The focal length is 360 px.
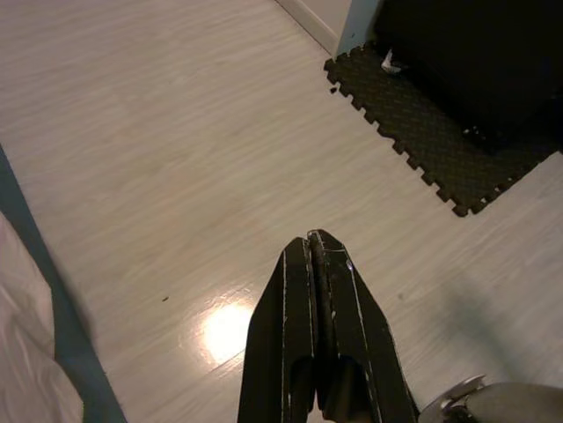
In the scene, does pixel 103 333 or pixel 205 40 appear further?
pixel 205 40

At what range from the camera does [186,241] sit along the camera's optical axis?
2.585 ft

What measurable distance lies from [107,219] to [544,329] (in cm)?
100.6

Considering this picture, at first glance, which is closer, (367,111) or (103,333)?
(103,333)

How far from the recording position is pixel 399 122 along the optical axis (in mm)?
955

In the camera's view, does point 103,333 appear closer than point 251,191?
Yes

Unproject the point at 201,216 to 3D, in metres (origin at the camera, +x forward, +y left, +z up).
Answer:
(0.816, 0.188, -0.016)

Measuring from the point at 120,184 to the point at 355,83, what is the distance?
676 mm

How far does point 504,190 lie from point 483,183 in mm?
62

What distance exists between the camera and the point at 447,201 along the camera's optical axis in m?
0.885

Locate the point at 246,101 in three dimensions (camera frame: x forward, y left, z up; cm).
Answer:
(95.8, 9.8, 28.7)

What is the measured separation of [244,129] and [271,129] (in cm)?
6.8

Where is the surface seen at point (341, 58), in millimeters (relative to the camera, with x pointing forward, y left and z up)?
(1036, -170, 436)

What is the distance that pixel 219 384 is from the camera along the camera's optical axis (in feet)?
2.180

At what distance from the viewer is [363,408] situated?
62mm

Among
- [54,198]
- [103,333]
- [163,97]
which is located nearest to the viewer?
[103,333]

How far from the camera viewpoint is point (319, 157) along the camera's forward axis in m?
0.903

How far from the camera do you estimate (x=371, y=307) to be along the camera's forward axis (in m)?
0.075

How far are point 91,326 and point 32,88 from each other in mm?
644

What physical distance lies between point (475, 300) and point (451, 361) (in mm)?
150

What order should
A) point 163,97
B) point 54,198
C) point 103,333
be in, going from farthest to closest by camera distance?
point 163,97 → point 54,198 → point 103,333

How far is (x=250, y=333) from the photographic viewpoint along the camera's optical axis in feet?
0.250

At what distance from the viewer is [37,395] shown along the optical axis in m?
0.375
